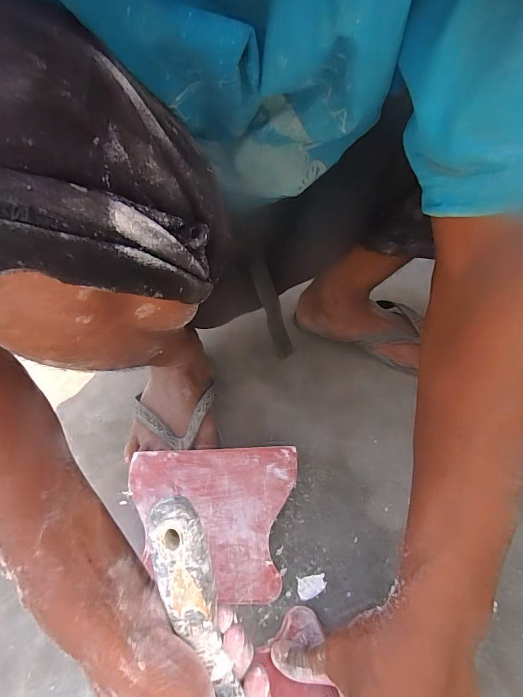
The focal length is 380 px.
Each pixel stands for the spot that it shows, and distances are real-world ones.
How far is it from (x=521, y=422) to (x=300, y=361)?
1.133ft

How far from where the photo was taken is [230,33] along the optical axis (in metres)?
0.162

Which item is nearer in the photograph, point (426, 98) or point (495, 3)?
point (495, 3)

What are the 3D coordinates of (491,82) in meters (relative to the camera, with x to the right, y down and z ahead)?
(0.094, -0.109, 0.155)

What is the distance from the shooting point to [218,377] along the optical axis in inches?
20.54

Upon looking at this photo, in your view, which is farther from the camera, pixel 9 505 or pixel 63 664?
pixel 63 664

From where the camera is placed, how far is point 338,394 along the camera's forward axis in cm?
48.0

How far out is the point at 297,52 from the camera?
6.75 inches

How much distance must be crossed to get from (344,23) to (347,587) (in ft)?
1.220

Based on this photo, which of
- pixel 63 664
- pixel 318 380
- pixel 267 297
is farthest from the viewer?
pixel 318 380

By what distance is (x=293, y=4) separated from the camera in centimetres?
15.8

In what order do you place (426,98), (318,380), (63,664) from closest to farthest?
(426,98) → (63,664) → (318,380)

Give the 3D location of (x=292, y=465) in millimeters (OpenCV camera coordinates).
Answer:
(30, 116, 373)

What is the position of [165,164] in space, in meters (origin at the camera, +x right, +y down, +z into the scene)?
(-0.043, -0.082, 0.168)

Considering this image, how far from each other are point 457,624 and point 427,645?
0.021 meters

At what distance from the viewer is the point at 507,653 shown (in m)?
0.276

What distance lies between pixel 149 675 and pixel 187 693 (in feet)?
0.072

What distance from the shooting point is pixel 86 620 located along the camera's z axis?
7.74 inches

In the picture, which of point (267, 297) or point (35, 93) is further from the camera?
point (267, 297)

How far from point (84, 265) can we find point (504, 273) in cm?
19.5

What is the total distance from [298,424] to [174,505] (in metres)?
0.254

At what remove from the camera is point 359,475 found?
395mm

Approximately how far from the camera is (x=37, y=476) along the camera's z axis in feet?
0.749
